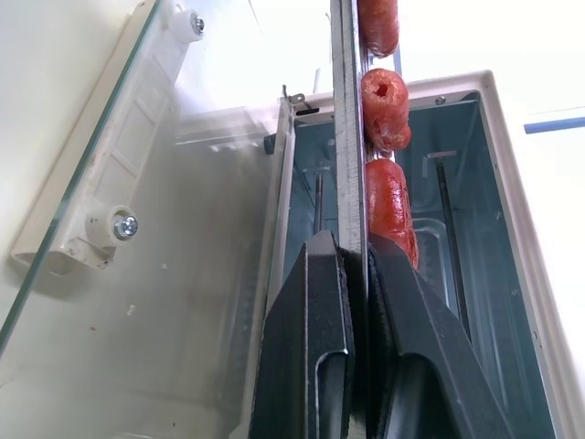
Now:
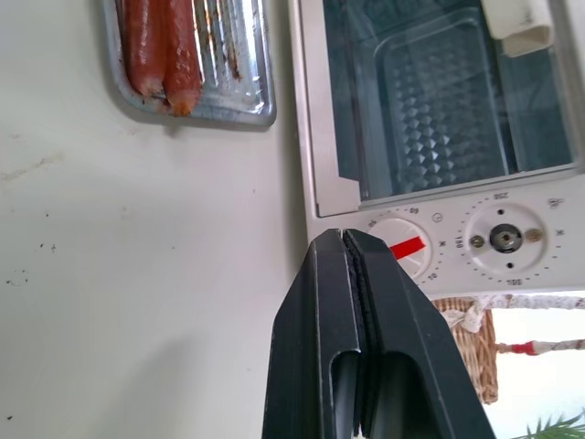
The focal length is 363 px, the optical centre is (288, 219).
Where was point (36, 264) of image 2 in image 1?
out of view
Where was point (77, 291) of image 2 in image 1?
out of view
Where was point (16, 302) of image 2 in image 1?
out of view
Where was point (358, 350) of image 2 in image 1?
on the gripper
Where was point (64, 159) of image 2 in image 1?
out of view
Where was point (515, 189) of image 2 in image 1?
out of view
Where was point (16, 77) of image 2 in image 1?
out of view
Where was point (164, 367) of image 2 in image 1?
out of view
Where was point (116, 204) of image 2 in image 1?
out of view
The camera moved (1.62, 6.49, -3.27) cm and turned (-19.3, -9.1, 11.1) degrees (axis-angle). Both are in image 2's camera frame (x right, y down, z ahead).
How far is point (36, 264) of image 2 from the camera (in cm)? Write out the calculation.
In image 1: out of view, so can't triangulate
Depth by eye ≈ 12.0 cm
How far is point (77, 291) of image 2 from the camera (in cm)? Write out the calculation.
In image 1: out of view, so can't triangulate
Depth by eye ≈ 13.0 cm
